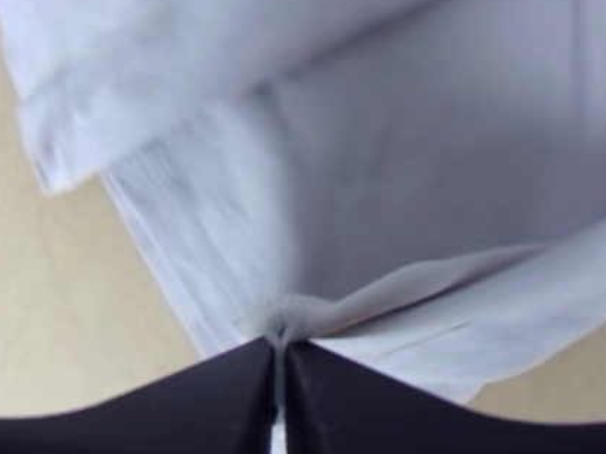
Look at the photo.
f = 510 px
How far does the t-shirt at column 473, row 107 lie from the point of view of this shot? -> 20.0cm.
Between the t-shirt at column 473, row 107 and pixel column 130, row 120, how far is it? -> 14.0cm.
distance from camera to pixel column 130, row 120? -> 18.5cm.
